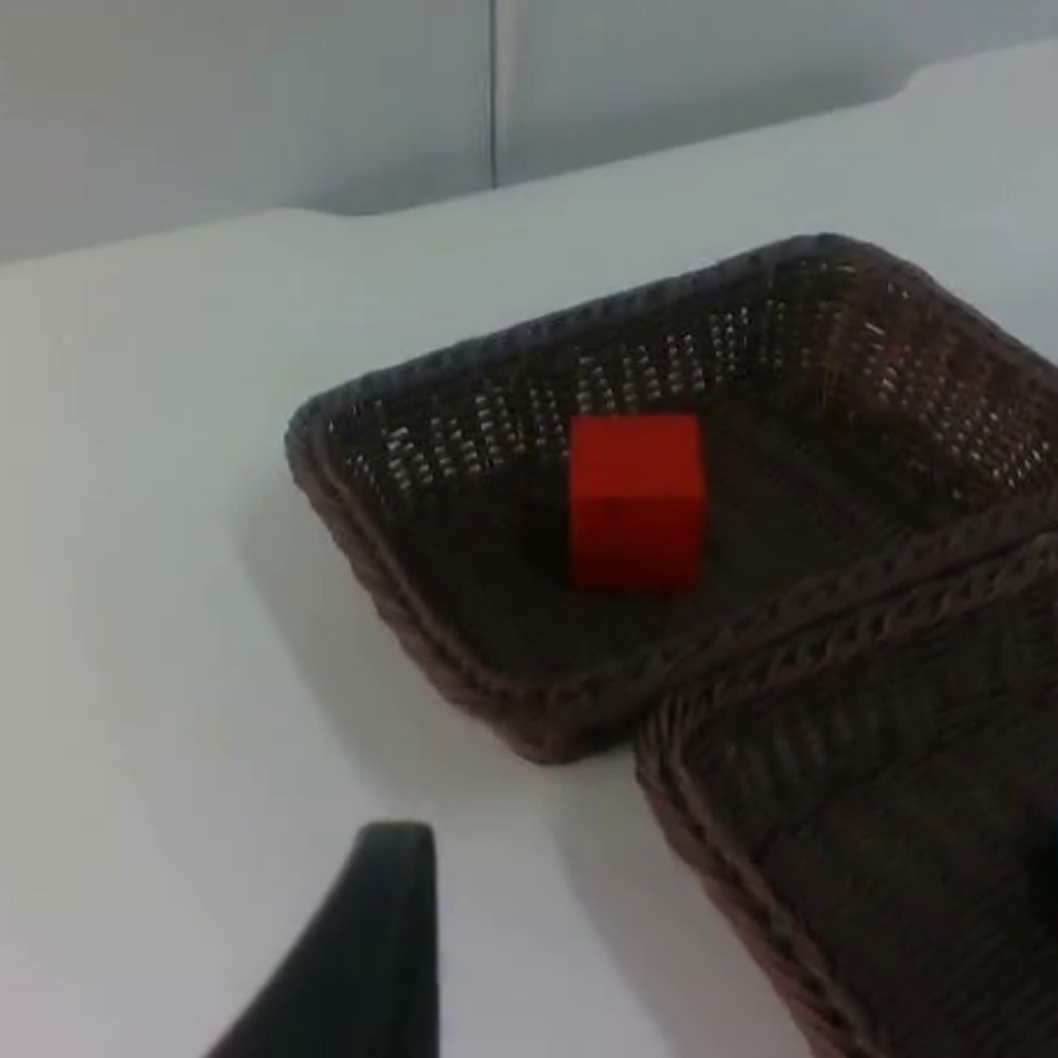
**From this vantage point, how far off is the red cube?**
52.2 centimetres

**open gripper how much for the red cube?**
5.0 centimetres

